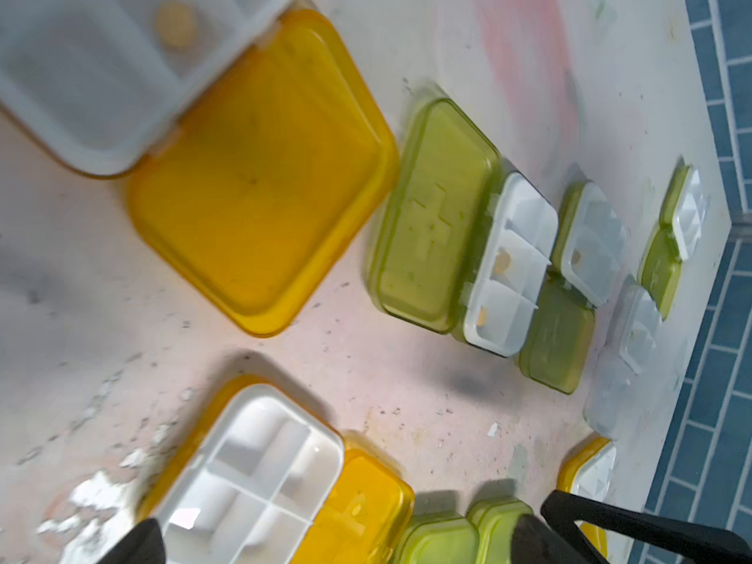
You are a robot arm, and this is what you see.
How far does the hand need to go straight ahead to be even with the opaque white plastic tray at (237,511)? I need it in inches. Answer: Around 1.8 inches to go.
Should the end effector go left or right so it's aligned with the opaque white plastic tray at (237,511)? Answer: For the opaque white plastic tray at (237,511), it's left.
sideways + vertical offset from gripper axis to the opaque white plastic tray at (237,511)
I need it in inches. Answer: The sideways and vertical offset from the gripper's axis to the opaque white plastic tray at (237,511) is 1.6 inches to the left and 2.4 inches down.
